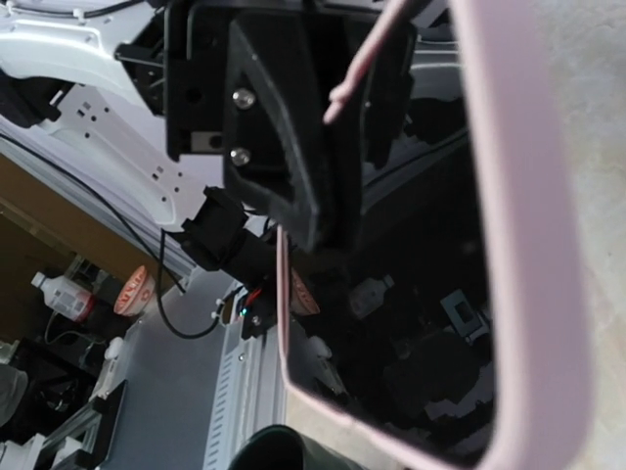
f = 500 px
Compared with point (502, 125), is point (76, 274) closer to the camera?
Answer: no
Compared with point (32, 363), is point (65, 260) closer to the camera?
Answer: no
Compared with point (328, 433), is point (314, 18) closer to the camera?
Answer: yes
